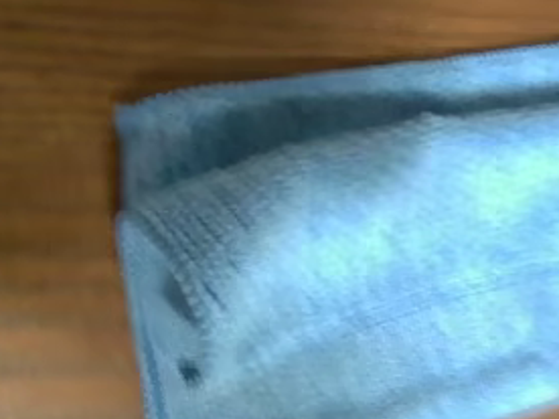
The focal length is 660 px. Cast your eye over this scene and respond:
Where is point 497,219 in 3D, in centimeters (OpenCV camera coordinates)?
(7.3, 0.3, 21.9)

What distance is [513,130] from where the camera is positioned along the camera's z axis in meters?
0.216

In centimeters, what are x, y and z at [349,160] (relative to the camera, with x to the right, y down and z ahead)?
(2.0, -1.4, 19.1)

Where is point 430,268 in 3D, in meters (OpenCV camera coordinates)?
(0.049, 0.019, 0.212)

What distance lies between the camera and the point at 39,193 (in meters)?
0.186

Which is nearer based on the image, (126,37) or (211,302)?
(211,302)

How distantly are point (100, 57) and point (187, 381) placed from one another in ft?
0.312

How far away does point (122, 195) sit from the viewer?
0.193 metres

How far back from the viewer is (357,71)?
213 mm

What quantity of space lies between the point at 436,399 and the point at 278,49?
12.3 centimetres

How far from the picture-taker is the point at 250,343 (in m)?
0.180

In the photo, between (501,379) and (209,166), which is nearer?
(209,166)

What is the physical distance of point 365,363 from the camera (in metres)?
0.203

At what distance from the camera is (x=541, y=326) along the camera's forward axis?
0.226 metres

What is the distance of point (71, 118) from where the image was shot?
7.45 inches

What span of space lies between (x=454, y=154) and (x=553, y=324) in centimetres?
7.5

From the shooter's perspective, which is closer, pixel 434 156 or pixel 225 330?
pixel 225 330

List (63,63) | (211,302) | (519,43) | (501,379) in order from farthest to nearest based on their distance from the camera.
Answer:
(519,43) > (501,379) > (63,63) > (211,302)

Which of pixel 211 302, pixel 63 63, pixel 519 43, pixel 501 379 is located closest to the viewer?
pixel 211 302

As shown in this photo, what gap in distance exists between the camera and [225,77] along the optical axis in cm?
20.5

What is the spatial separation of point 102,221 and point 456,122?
0.113 m

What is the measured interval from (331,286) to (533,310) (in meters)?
0.081
